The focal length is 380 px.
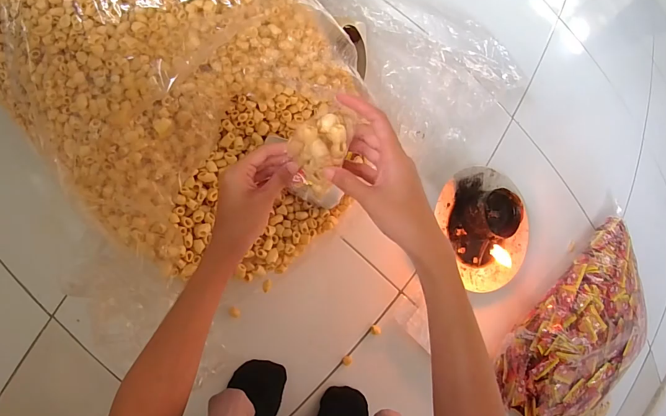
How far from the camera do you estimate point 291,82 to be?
1.619ft

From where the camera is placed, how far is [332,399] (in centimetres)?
54.0

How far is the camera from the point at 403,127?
1.739ft

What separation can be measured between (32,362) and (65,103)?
0.439 m

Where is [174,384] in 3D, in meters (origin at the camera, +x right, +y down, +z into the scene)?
(-0.132, 0.153, 0.282)

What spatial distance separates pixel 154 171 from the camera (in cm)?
43.6

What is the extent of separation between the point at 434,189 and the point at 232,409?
0.443 m

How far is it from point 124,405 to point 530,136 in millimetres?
764

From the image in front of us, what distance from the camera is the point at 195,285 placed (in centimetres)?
31.4

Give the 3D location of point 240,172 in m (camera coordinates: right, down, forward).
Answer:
(-0.084, -0.034, 0.342)

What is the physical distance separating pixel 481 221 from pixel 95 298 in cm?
54.1

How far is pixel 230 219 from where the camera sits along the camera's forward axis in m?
0.336

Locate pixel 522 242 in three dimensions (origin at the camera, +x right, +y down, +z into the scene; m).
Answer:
(0.340, 0.051, 0.611)

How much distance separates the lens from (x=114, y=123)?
1.296 ft

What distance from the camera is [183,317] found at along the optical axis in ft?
0.979

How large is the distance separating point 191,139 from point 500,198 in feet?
1.497

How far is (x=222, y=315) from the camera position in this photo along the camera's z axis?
50.7cm

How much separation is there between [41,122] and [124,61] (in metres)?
0.133
